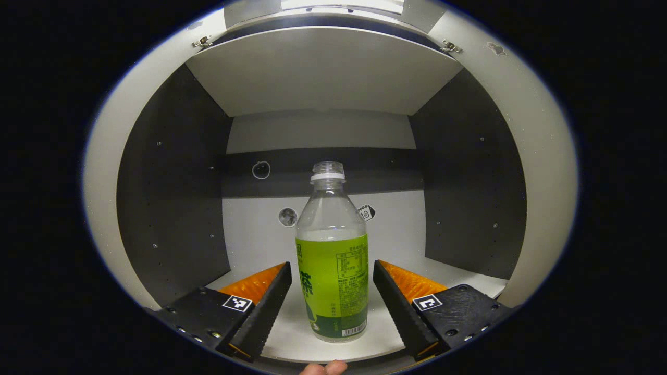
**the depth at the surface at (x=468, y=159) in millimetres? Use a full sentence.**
The scene depth at the surface at (x=468, y=159) is 217 mm.

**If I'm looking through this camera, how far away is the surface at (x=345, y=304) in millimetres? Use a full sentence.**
The camera's distance to the surface at (x=345, y=304) comes out to 100 mm.

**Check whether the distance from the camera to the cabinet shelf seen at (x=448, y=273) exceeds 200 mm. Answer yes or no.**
Yes

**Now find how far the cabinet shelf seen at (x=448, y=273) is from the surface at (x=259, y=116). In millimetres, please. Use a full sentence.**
Measured in 3D, the distance from the surface at (x=259, y=116) to the cabinet shelf seen at (x=448, y=273) is 558 mm.

